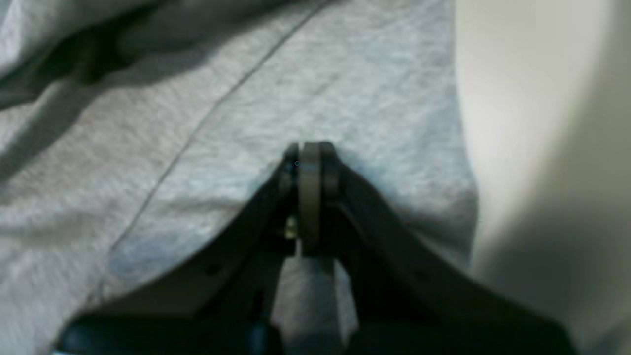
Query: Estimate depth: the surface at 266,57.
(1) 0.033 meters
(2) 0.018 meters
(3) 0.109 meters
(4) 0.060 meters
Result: 3
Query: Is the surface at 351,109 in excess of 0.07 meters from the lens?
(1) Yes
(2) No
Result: 1
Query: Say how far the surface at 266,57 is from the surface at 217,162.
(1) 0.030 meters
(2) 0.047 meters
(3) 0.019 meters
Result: 2
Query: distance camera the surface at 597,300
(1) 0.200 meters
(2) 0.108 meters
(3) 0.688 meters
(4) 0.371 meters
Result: 2
